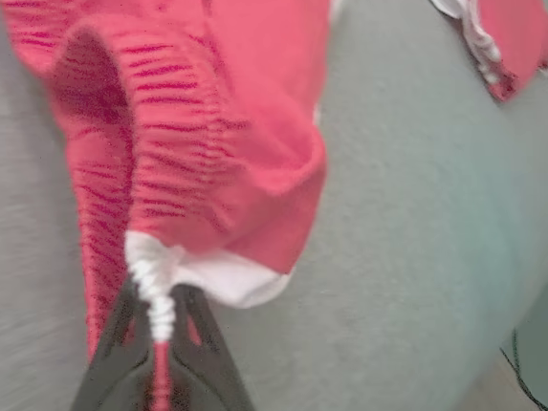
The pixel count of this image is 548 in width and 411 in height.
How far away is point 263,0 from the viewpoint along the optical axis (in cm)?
15.8

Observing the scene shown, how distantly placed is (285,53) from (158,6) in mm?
43

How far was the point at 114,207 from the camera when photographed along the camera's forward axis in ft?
0.402

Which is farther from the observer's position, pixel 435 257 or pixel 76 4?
pixel 435 257

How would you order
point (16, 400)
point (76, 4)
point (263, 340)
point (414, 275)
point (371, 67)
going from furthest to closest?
point (371, 67) > point (414, 275) > point (263, 340) > point (76, 4) > point (16, 400)

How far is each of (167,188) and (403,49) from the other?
11.02 inches

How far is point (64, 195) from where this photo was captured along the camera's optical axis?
0.133 m

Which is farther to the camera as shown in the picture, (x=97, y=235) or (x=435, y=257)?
(x=435, y=257)

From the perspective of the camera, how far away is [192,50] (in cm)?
11.6

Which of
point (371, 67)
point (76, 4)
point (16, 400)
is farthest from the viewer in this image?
point (371, 67)

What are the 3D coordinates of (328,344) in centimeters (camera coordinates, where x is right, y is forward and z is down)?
(2.1, 18.8, 5.4)

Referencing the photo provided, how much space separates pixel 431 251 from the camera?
0.266 metres

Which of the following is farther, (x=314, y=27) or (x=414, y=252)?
(x=414, y=252)

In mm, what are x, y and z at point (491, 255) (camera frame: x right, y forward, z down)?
(126, 313, 31)

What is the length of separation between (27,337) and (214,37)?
9.9 centimetres

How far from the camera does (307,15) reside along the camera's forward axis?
0.171 meters

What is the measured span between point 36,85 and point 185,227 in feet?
0.260

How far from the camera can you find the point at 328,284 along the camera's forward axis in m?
0.200

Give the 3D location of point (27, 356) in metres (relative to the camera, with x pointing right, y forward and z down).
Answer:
(-0.063, 0.108, 0.039)

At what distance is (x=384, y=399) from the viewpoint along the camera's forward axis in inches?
7.99

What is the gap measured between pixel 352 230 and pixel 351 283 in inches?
1.01

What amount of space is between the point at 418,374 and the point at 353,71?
0.535 feet

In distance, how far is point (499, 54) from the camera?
398 millimetres
